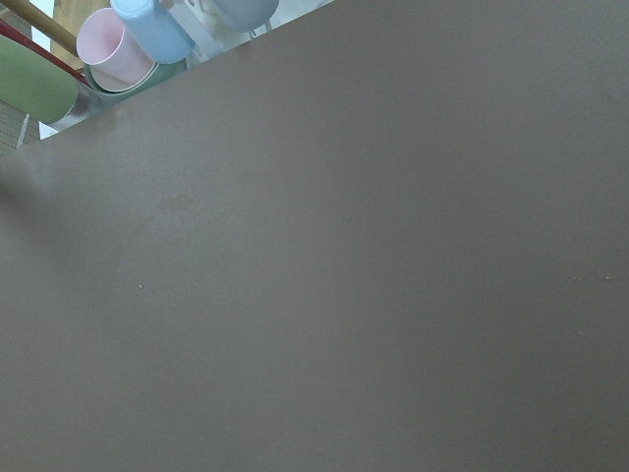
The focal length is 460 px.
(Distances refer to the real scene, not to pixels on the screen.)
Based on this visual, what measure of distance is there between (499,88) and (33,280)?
0.523 meters

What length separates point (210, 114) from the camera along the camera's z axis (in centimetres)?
48.5

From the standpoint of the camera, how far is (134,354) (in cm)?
45.5

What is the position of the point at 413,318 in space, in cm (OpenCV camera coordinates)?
(8.1, 6.6, 37.9)

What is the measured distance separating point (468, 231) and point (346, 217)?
10.6 cm

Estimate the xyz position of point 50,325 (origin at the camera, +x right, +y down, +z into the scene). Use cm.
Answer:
(-28.7, 9.5, 49.4)

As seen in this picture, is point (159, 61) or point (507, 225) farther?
point (159, 61)

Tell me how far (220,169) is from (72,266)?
0.201 meters

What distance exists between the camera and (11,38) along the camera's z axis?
554 millimetres

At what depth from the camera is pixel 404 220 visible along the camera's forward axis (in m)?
0.398

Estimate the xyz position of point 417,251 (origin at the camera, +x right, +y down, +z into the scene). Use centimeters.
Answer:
(8.7, 1.1, 38.9)

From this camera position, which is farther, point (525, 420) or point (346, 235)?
point (346, 235)

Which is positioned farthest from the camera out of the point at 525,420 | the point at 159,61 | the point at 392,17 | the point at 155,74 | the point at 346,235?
the point at 155,74

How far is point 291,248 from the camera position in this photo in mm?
426

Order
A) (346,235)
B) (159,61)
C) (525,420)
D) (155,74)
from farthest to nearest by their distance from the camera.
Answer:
1. (155,74)
2. (159,61)
3. (346,235)
4. (525,420)

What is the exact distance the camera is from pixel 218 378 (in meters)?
0.422

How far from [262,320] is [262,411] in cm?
7.9

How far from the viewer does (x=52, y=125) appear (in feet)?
1.921

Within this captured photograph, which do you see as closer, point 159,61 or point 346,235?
point 346,235

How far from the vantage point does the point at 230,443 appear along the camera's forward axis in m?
0.406

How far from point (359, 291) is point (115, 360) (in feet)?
0.850

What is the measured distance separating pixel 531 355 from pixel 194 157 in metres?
0.364

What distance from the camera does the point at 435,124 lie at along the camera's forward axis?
407mm
